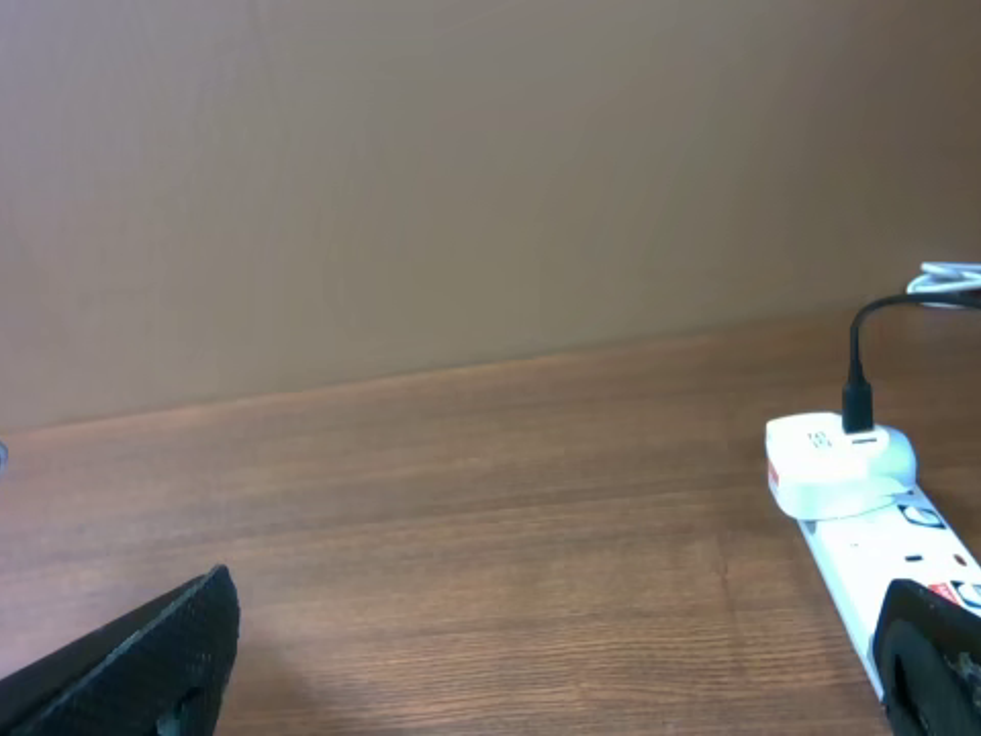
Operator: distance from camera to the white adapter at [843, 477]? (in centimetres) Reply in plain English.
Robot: The distance from the camera to the white adapter at [843, 477] is 32.0 centimetres.
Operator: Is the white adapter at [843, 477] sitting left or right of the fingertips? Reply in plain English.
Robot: In this image, the white adapter at [843, 477] sits on the gripper's right.
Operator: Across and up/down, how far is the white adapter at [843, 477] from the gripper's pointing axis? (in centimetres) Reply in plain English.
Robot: Aligning the claw with the white adapter at [843, 477] in the gripper frame takes 13.7 centimetres right and 11.1 centimetres down.
